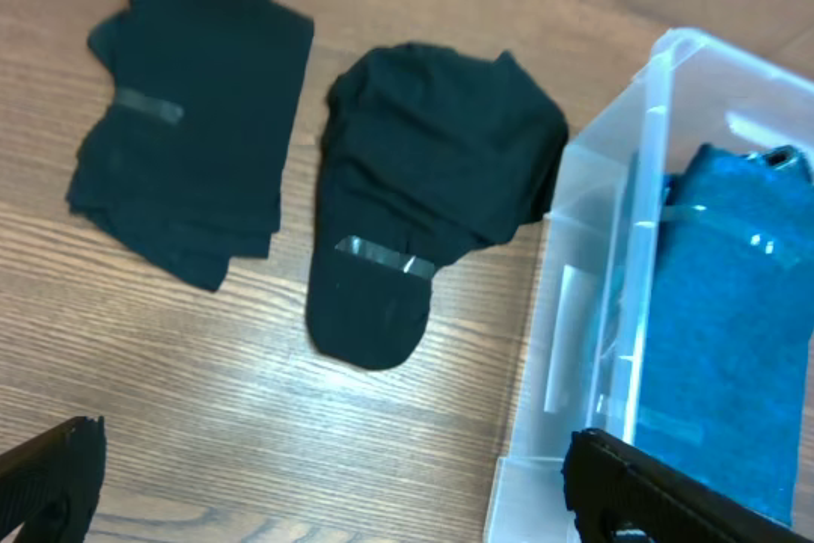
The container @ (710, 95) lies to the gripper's right.
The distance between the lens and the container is 13.8 inches.
